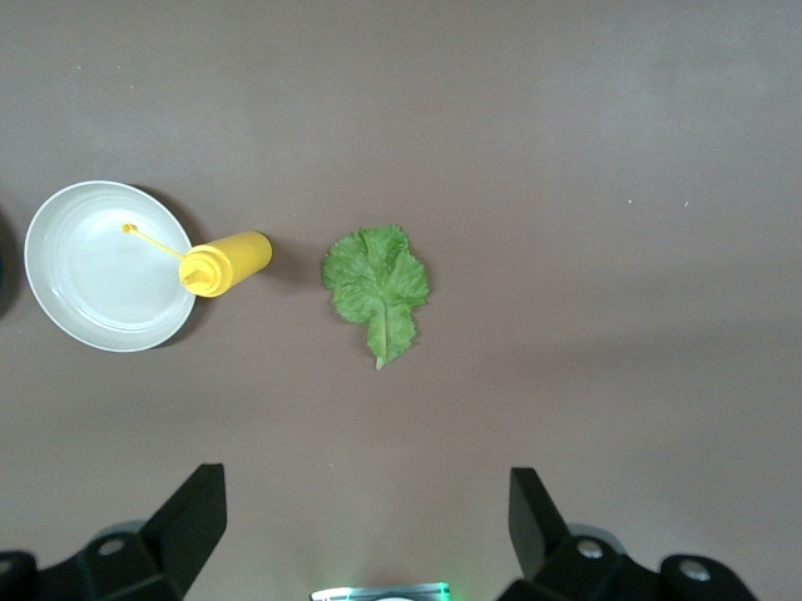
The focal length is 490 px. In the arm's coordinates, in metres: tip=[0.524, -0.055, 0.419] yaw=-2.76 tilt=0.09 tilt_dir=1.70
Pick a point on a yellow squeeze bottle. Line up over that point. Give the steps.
Yellow squeeze bottle: at (224, 264)
Spot straight below the gripper: (398, 284)
Offset right in the image: about -0.151 m
Offset up in the image: about 0.041 m
Image right, in the arm's axes = (cos(yaw), sin(yaw)) = (cos(-2.76), sin(-2.76)) = (-0.928, -0.372)
Image up, in the arm's axes = (-sin(yaw), cos(yaw)) = (0.372, -0.928)
Move = offset right * image right + offset up * image up = -0.151 * (-0.928, -0.372) + 0.041 * (0.372, -0.928) = (0.155, 0.018) m
Target = tip + move = (0.524, -0.055) + (0.155, 0.018) = (0.679, -0.037) m
Distance to move = sqrt(0.155^2 + 0.018^2) = 0.156 m
Lined up to begin with (within 0.02 m)? 0.156 >= 0.02, so no
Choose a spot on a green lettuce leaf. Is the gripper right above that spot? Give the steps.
Green lettuce leaf: at (376, 286)
Spot straight below the gripper: (398, 284)
Offset right in the image: about -0.025 m
Offset up in the image: about -0.002 m
Image right, in the arm's axes = (cos(yaw), sin(yaw)) = (cos(-2.76), sin(-2.76)) = (-0.928, -0.372)
Image up, in the arm's axes = (-sin(yaw), cos(yaw)) = (0.372, -0.928)
Move = offset right * image right + offset up * image up = -0.025 * (-0.928, -0.372) + (-0.002) * (0.372, -0.928) = (0.022, 0.011) m
Target = tip + move = (0.524, -0.055) + (0.022, 0.011) = (0.546, -0.044) m
Distance to move = sqrt(0.022^2 + 0.011^2) = 0.025 m
Lined up (within 0.02 m)? 0.025 >= 0.02, so no
